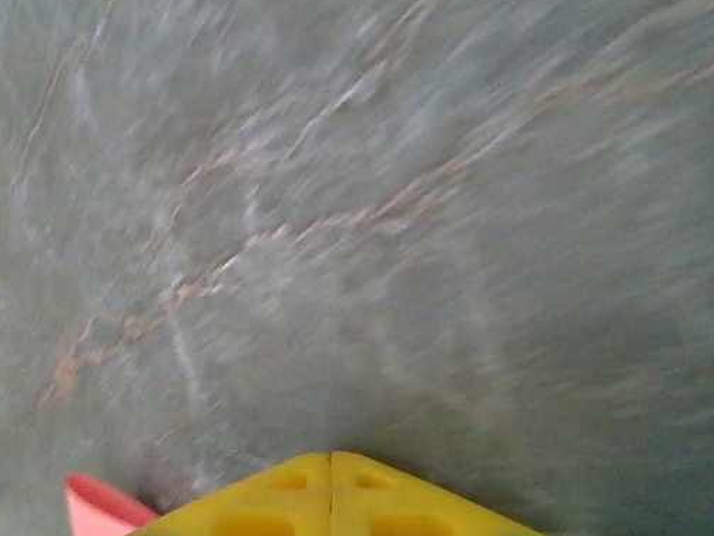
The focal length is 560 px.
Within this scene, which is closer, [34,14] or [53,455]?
[34,14]

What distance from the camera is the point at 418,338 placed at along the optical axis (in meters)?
0.081

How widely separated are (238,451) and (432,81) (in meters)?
0.079

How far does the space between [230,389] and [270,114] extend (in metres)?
0.054

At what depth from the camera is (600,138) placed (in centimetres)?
6.3

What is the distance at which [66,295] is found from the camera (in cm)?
14.7

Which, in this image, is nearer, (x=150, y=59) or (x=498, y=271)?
(x=498, y=271)

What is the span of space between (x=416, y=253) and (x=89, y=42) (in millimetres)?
94

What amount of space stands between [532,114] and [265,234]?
4.9 cm

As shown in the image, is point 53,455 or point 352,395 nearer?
point 352,395

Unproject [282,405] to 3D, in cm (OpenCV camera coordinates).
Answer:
(-1.4, 2.5, 10.1)

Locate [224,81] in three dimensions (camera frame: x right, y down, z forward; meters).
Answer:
(-0.023, -0.033, 0.097)

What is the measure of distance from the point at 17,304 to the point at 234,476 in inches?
4.01

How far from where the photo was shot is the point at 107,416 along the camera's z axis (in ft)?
0.470

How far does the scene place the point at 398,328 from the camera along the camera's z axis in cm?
8.3

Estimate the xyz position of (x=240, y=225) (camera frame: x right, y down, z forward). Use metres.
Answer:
(-0.021, -0.008, 0.100)

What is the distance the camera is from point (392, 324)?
8.3 cm

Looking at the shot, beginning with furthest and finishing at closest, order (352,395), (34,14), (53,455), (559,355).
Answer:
(53,455) → (34,14) → (352,395) → (559,355)

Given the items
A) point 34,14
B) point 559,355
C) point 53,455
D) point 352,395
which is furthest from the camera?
point 53,455

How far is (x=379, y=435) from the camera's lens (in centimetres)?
8.8

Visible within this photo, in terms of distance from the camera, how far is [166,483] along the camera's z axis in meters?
0.130

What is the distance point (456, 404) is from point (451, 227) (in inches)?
0.98

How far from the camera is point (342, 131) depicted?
8.4cm
